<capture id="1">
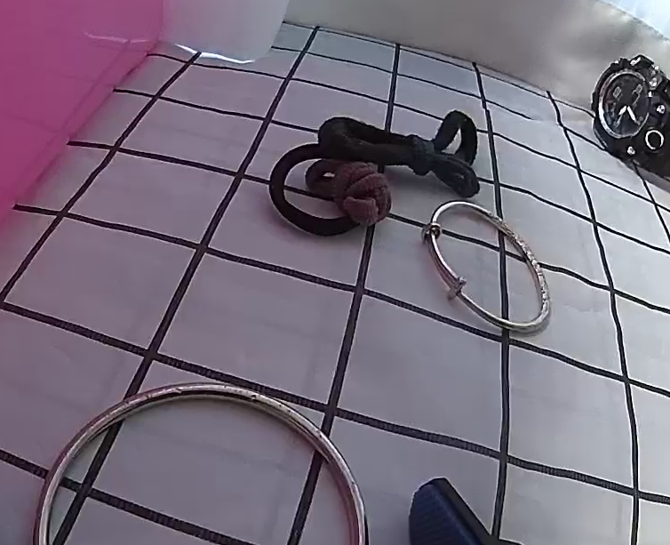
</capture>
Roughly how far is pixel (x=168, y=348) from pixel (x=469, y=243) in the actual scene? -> ~10.6 cm.
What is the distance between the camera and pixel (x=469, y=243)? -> ~18.3 cm.
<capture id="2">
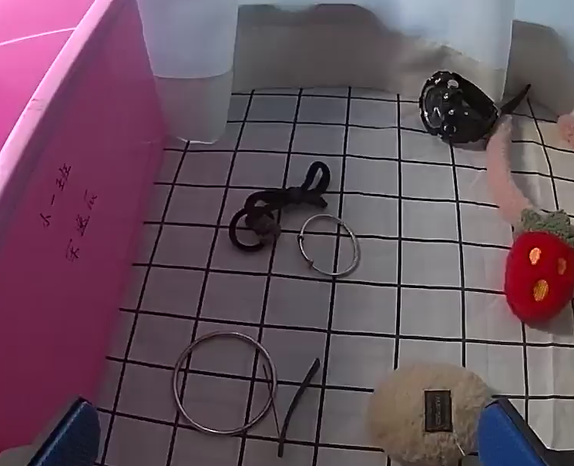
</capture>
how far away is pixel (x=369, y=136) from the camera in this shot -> ~40.6 cm.
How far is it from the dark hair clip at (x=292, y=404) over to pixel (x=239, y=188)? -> ~18.1 cm.
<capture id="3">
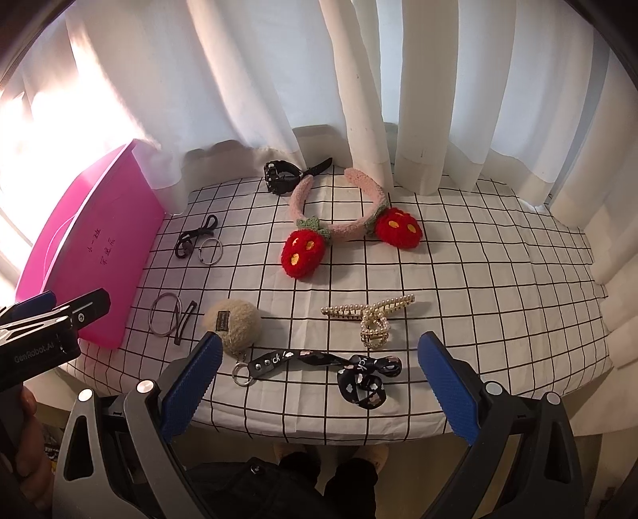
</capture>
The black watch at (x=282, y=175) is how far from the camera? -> ~39.8 cm.
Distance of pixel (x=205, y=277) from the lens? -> ~34.2 cm.
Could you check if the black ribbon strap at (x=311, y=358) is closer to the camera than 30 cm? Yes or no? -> Yes.
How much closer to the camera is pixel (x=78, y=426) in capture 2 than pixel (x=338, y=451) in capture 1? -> 2.5 cm.
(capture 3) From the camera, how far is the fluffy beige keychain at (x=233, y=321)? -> ~25.9 cm.
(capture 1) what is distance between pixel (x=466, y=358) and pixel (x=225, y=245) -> ~7.7 cm.
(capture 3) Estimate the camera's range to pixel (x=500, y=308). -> ~27.1 cm.
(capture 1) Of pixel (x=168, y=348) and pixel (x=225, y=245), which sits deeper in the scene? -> Pixel (x=225, y=245).
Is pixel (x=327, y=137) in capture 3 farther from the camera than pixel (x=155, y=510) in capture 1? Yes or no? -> Yes.
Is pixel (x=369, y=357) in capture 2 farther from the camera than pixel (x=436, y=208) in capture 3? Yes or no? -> No.
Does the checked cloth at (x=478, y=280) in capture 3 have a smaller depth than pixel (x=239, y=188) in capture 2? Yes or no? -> Yes.
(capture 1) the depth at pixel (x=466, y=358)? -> ~14.9 cm.
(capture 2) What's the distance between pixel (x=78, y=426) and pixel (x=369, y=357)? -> ~23.7 cm.
